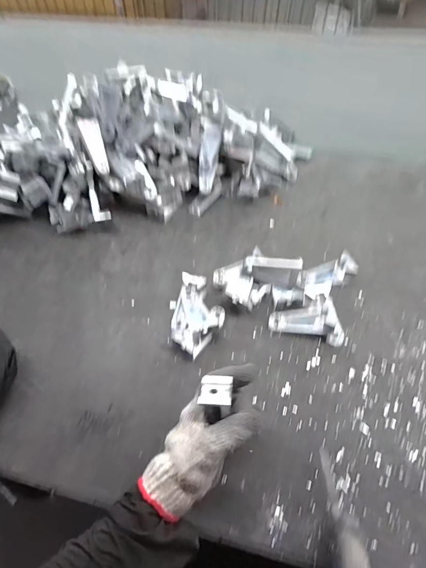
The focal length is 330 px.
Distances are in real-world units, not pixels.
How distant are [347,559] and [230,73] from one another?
140.7 cm

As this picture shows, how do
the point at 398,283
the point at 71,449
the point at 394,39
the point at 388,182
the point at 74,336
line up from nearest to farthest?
the point at 71,449 < the point at 74,336 < the point at 398,283 < the point at 388,182 < the point at 394,39

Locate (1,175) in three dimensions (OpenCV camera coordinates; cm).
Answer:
(-41.1, -20.8, 64.4)

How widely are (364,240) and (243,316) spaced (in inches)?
11.42

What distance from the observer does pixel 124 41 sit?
158.5 centimetres

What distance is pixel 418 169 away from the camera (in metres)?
0.771

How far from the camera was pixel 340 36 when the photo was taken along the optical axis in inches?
58.56

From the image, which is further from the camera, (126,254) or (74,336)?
(126,254)

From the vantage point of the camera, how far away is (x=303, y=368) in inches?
19.23

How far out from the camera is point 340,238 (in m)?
0.654

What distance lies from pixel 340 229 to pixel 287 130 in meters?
0.370

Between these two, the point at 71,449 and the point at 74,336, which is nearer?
the point at 71,449

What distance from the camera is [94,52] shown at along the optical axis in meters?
1.586

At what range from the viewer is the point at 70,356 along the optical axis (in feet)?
1.627

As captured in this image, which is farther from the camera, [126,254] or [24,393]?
[126,254]

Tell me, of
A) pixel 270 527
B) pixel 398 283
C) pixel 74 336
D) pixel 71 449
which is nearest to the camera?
pixel 270 527

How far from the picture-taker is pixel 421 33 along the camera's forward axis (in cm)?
145.2

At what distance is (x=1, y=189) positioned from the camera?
64.7 cm

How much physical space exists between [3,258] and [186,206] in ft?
1.222

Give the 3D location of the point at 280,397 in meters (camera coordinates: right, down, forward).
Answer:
(0.095, 0.164, 0.461)

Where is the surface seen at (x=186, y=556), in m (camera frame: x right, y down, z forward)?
(-0.028, 0.288, 0.318)

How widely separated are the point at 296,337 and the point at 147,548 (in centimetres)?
34.3

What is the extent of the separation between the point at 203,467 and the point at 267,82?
123.9cm
